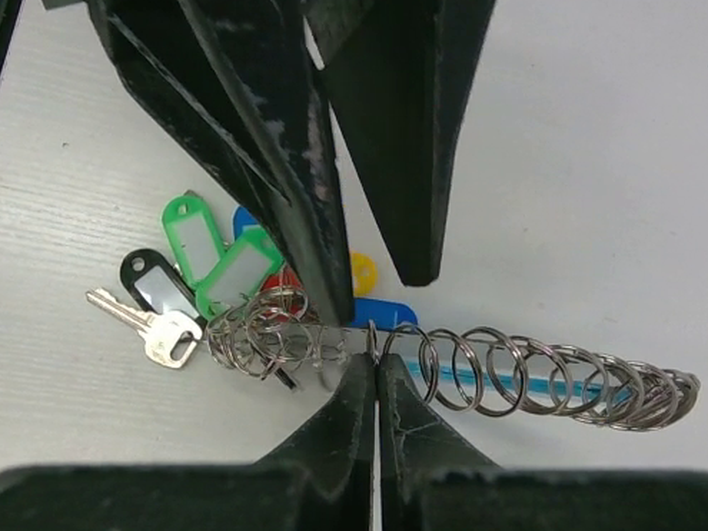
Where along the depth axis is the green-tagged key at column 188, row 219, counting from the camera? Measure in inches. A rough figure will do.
10in
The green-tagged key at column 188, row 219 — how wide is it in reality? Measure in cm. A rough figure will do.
2cm
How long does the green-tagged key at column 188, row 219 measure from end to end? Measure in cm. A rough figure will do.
4cm
